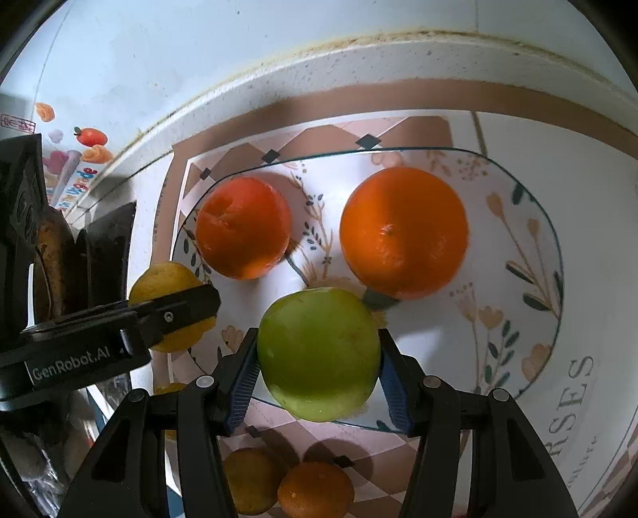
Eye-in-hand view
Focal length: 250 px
What's the depth of the green apple in this frame in centimetres? Don't guess: give not visible if it isn't shown.
Answer: 8.5 cm
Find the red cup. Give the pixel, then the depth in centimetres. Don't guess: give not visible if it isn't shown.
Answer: not visible
Could you work out the distance between the surface at x=358, y=452 and the surface at x=281, y=331 in centimetres?
Answer: 12.9 cm
